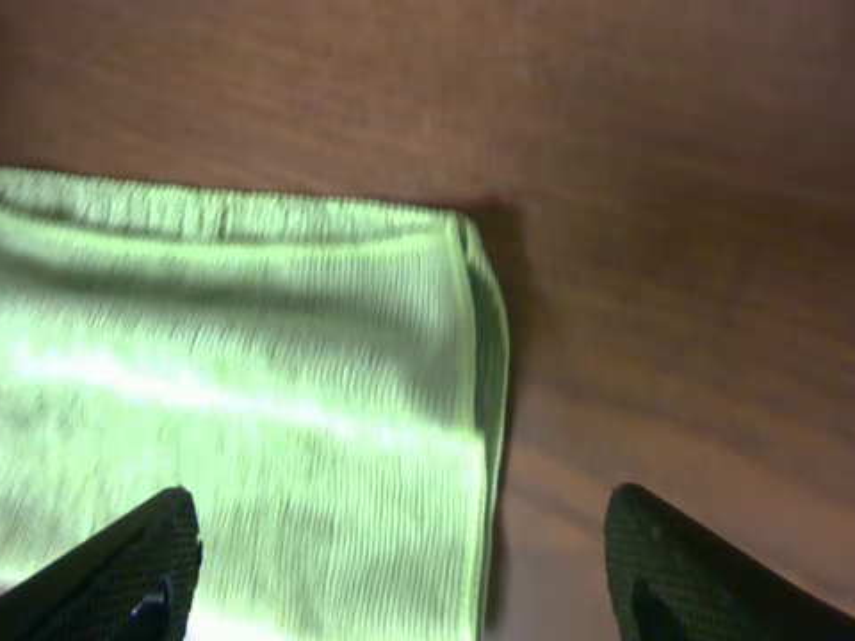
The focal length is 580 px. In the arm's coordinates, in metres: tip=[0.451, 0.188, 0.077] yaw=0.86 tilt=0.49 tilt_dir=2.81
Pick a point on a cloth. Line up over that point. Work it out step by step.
Cloth: at (116, 339)
Spot straight below the gripper: (449, 438)
Error right in the picture ≈ -0.116 m
Error up in the picture ≈ 0.029 m
Picture right, in the arm's axes = (cos(yaw), sin(yaw)) = (cos(0.86), sin(0.86)) = (0.652, 0.758)
Picture up, in the arm's axes = (-sin(yaw), cos(yaw)) = (-0.758, 0.652)
Move = error right * picture right + error up * picture up = -0.116 * (0.652, 0.758) + 0.029 * (-0.758, 0.652) = (-0.098, -0.069) m
New position = tip + move = (0.451, 0.188) + (-0.098, -0.069) = (0.353, 0.119) m
Length of the move = sqrt((-0.098)^2 + (-0.069)^2) = 0.120 m
Lined up before the move (within 0.02 m)? 0.120 >= 0.02, so no
